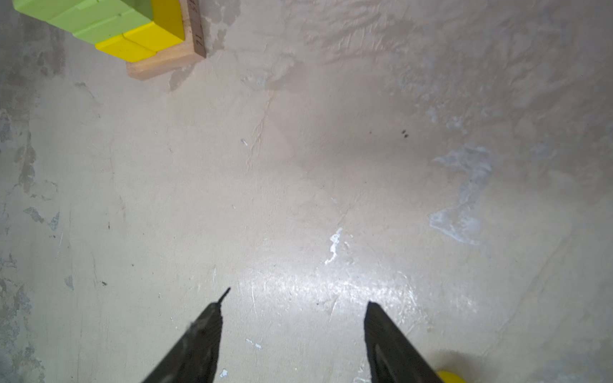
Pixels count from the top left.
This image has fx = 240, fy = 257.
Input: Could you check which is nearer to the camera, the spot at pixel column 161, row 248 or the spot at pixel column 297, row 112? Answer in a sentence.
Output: The spot at pixel column 297, row 112 is closer to the camera.
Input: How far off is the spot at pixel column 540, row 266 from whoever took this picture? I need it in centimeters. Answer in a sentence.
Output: I'd estimate 15.6 centimeters.
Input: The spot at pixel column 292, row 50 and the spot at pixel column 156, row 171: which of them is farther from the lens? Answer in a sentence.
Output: The spot at pixel column 156, row 171 is farther.
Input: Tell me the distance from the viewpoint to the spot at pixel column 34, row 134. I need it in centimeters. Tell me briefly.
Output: About 27.2 centimeters from the camera.
